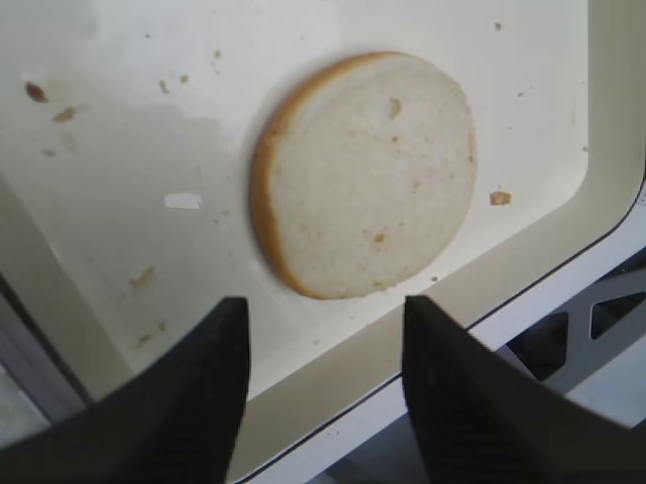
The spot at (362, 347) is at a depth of 0.21 m.
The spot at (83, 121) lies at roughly 0.14 m from the camera.
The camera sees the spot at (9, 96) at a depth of 0.13 m.
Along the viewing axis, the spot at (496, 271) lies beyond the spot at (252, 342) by 0.04 m.
